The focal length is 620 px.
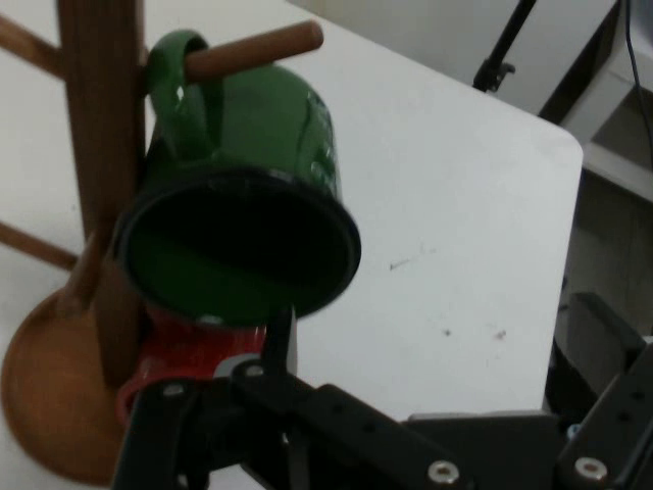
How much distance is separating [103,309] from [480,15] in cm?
99.1

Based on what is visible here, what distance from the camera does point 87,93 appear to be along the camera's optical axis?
0.666ft

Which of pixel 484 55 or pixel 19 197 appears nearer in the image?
pixel 19 197

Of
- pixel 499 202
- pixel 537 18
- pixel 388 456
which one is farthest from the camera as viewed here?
pixel 537 18

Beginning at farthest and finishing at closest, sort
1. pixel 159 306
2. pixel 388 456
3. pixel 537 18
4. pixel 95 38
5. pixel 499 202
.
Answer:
pixel 537 18
pixel 499 202
pixel 159 306
pixel 95 38
pixel 388 456

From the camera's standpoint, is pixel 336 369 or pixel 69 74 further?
pixel 336 369

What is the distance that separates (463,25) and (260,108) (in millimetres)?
1006

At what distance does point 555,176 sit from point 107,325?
471mm

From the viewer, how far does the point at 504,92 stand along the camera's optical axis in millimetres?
1208

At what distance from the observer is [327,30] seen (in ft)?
2.186

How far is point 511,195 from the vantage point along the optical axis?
593mm

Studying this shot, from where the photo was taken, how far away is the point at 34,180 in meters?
0.470

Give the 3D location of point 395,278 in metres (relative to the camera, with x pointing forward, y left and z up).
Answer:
(0.504, -0.056, -0.028)

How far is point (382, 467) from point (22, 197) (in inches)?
17.20

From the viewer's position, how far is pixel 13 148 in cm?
48.1

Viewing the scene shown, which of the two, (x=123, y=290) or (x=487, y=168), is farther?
(x=487, y=168)

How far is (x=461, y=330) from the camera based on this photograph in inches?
19.33

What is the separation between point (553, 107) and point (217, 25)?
928 millimetres

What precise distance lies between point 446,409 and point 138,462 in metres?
0.373

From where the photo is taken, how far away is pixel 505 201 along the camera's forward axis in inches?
23.04

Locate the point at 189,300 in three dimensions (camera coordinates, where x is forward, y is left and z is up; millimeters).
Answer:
(242, 54, -22)

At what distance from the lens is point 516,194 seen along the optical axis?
0.595 meters

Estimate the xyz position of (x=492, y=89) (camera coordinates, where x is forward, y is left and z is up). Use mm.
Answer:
(892, -237, 223)
